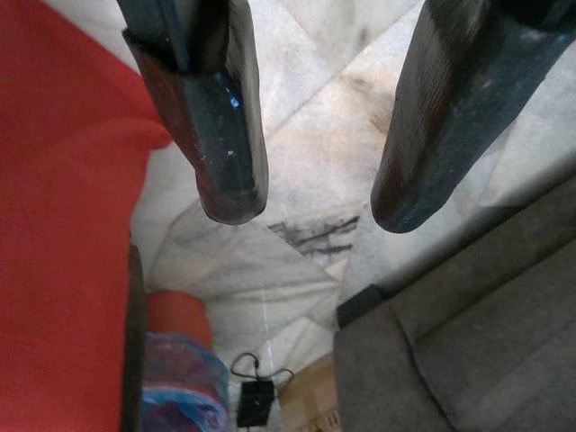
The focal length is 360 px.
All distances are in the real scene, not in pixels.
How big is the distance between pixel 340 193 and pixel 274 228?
0.161 m

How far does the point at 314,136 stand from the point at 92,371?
50.8 cm

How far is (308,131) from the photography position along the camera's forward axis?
65.2cm

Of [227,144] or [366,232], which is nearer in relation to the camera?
[227,144]

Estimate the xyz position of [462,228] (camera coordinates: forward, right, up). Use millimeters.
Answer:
(863, 421, -18)

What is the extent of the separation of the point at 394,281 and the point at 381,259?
96mm

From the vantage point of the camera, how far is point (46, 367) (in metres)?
0.255

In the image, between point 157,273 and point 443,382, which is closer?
point 443,382

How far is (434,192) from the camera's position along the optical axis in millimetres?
76

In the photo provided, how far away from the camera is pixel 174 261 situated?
0.786 metres

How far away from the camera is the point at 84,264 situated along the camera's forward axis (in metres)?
0.320

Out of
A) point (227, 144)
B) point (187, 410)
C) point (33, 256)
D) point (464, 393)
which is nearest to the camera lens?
point (227, 144)

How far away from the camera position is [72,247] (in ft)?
1.037

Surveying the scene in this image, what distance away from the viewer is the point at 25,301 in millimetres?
261

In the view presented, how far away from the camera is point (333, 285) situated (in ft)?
2.966

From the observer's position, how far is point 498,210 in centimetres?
85.3

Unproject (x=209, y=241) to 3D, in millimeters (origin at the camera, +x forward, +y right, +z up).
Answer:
(767, -174, -45)

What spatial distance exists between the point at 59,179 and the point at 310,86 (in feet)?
1.368

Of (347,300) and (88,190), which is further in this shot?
(347,300)

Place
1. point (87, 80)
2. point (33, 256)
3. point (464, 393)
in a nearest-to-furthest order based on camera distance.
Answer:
1. point (33, 256)
2. point (87, 80)
3. point (464, 393)

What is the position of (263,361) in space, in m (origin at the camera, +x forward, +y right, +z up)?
(1.043, -0.078, -0.413)

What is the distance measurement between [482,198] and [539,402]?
440 millimetres

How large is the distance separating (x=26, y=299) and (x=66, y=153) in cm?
16.1
